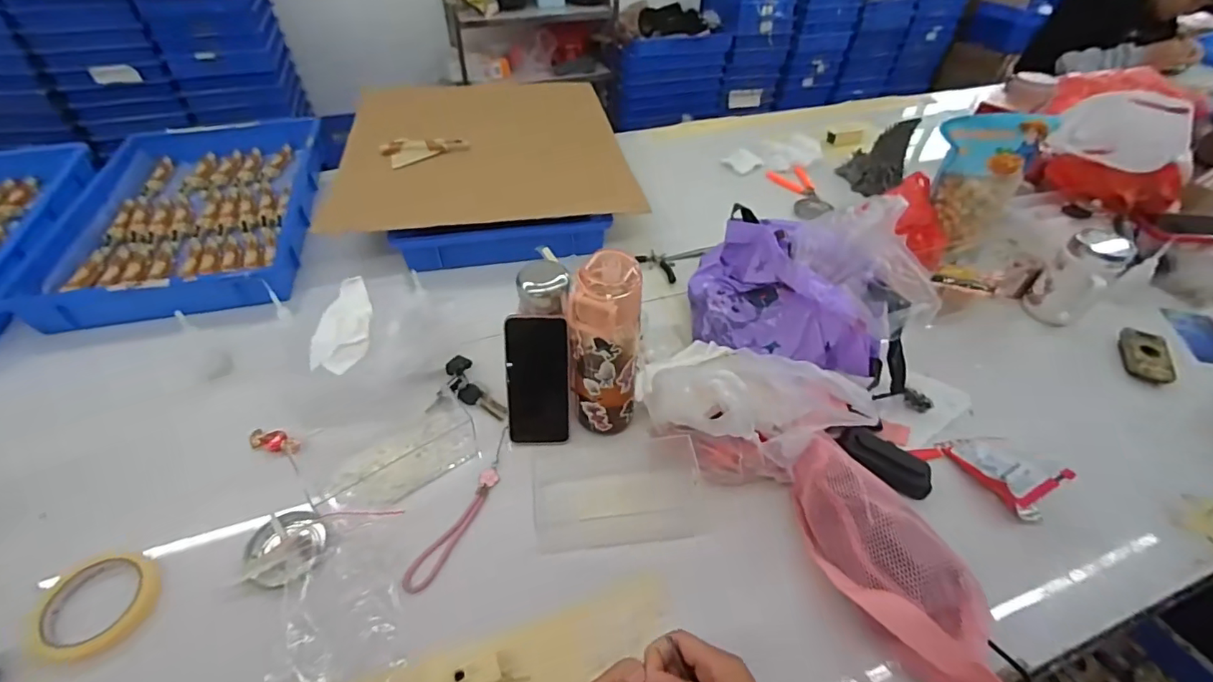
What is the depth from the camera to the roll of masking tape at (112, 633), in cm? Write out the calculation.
Edge pixels: (27, 645), (160, 569)
Real span across the line of sight ≈ 14.8 cm
Span in the image = √((160 − 27)² + (645 − 569)²) = 153 px
Focal length ≈ 520 px
Distance from the camera = focal length × real span / span in the image = 520 × 14.8 / 153 = 50.3 cm
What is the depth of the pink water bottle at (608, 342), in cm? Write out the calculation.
Edge pixels: (605, 249), (598, 433)
Real span across the line of sight ≈ 21.0 cm
Span in the image = √((605 − 598)² + (433 − 249)²) = 184 px
Distance from the camera = focal length × real span / span in the image = 520 × 21.0 / 184 = 59.3 cm
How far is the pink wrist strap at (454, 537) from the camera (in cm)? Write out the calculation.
Edge pixels: (499, 474), (406, 592)
Real span across the line of sight ≈ 16.6 cm
Span in the image = √((499 − 406)² + (592 − 474)²) = 150 px
Distance from the camera = focal length × real span / span in the image = 520 × 16.6 / 150 = 57.5 cm
